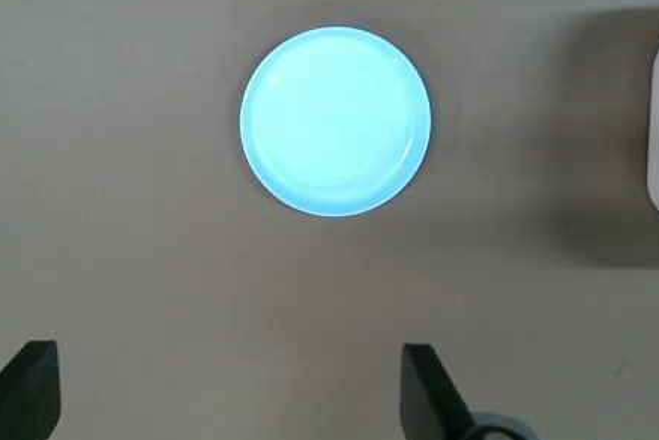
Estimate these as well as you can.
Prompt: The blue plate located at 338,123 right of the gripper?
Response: Yes

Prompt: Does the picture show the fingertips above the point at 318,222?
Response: No.

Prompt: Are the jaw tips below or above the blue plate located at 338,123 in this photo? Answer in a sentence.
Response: The jaw tips appear below the blue plate located at 338,123 in the photo.

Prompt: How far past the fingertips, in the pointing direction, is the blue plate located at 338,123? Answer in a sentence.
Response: Only counting the approach direction, the blue plate located at 338,123 is forward of the fingertip plane by 42.5 centimeters.

